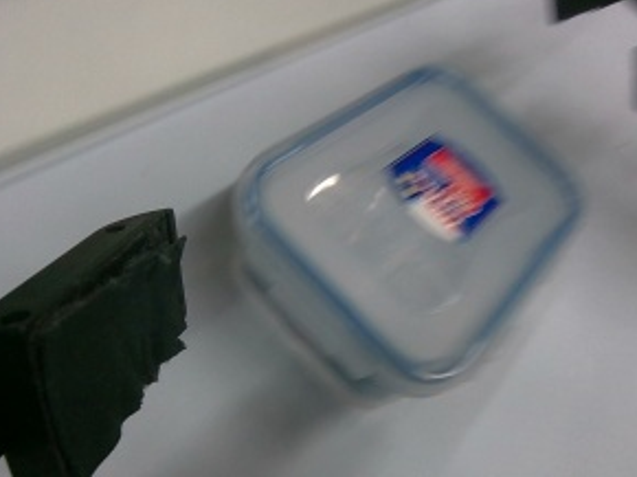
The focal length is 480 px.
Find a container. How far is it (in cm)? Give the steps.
Position in the image: (405, 209)
Edges: (305, 130), (501, 326)
Size in the image = √((501 − 305)² + (326 − 130)²) = 277 px
Real size ≈ 9.0 cm
Depth = focal length × real size / size in the image = 480 × 9.0 / 277 = 15.6 cm
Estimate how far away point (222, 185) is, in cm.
19.9
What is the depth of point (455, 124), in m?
0.189
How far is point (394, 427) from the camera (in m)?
0.171
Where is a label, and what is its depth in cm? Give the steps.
Position in the image: (449, 194)
Edges: (407, 154), (478, 226)
Size in the image = √((478 − 407)² + (226 − 154)²) = 101 px
Real size ≈ 3.5 cm
Depth = focal length × real size / size in the image = 480 × 3.5 / 101 = 16.6 cm
